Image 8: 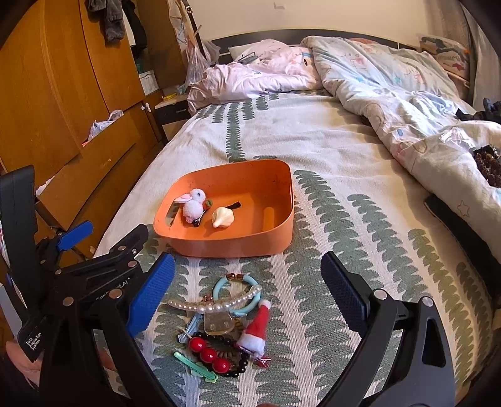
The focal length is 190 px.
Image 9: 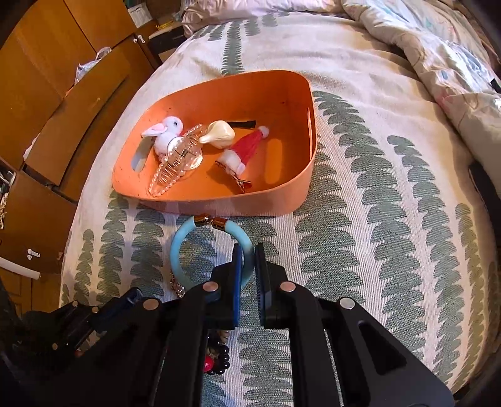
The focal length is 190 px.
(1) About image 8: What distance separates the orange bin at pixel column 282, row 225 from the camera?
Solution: The orange bin at pixel column 282, row 225 sits 21 cm from the camera.
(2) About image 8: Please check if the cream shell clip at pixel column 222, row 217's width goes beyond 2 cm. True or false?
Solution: true
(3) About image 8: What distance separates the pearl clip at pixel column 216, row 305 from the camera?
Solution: The distance from the camera to the pearl clip at pixel column 216, row 305 is 19 cm.
